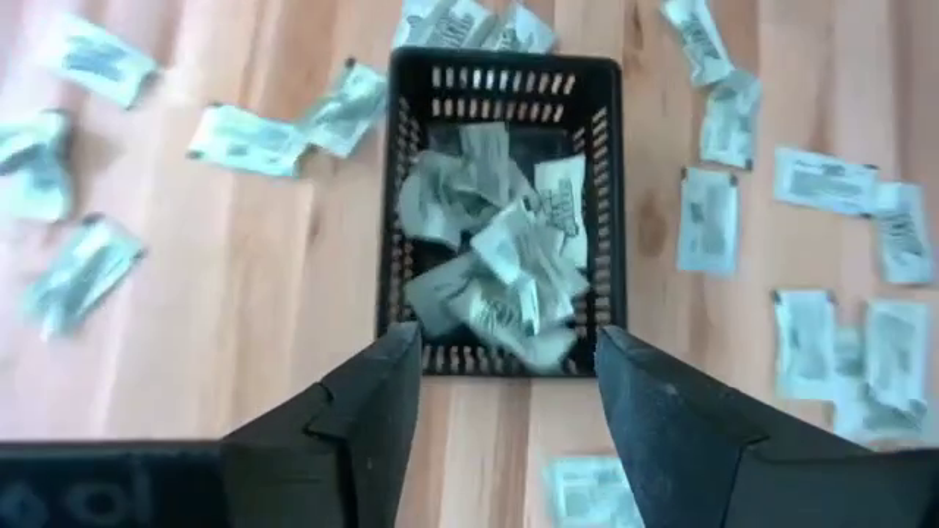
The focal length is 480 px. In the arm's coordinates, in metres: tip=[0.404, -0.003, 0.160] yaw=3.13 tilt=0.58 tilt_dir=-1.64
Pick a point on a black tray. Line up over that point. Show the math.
Black tray: pixel (552, 94)
Going straight down, the gripper lands at: (487, 365)
Gap right in the image ≈ 0.036 m
Gap up in the image ≈ 0.142 m
Image right, in the arm's axes = (cos(yaw), sin(yaw)) = (cos(3.13), sin(3.13)) = (-1.000, 0.012)
Image up, in the arm's axes = (-sin(yaw), cos(yaw)) = (-0.012, -1.000)
Move = gap right × image right + gap up × image up = 0.036 × (-1.000, 0.012) + 0.142 × (-0.012, -1.000) = (-0.038, -0.142) m
New position = tip + move = (0.404, -0.003) + (-0.038, -0.142) = (0.366, -0.145) m
Distance to move = √((-0.038)² + (-0.142)²) = 0.147 m
Already lined up (within 0.02 m)? 0.147 ≥ 0.02, so no
